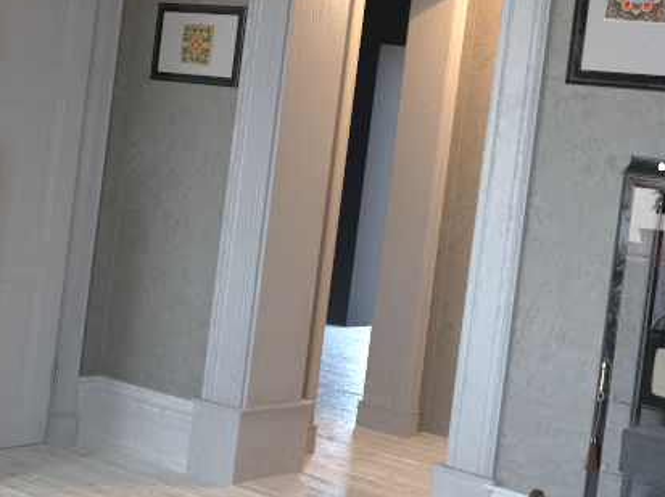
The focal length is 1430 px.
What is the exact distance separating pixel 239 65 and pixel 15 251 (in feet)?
3.84

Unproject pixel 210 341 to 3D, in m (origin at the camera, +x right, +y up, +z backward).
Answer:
(-0.50, -0.38, -5.79)

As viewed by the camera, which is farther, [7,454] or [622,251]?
[7,454]

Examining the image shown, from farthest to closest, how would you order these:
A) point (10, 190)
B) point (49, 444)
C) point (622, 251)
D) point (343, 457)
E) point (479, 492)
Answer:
point (343, 457), point (49, 444), point (10, 190), point (479, 492), point (622, 251)

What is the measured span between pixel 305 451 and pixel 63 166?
156 centimetres

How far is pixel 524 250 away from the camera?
499cm

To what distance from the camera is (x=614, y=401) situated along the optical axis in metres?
4.12

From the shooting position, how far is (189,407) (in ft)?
19.1

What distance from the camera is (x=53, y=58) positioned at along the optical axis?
18.7 feet

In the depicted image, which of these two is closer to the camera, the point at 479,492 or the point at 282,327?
the point at 479,492

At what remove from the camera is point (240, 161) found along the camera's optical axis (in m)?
5.71

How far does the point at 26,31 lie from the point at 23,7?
96mm

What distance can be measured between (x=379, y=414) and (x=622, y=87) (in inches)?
113

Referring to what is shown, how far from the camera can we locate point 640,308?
4.08m

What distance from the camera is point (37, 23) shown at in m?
5.58

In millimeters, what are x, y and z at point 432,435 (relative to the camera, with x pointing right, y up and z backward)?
(500, -938, -7286)

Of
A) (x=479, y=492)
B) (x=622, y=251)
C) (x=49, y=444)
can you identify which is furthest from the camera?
(x=49, y=444)

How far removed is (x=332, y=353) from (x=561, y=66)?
198 inches

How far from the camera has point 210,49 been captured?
230 inches

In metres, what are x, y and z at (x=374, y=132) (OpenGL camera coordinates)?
(0.32, 0.91, -11.11)

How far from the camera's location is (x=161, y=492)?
5.46 meters

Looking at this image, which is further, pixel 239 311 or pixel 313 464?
pixel 313 464

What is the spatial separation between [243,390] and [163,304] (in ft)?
1.79
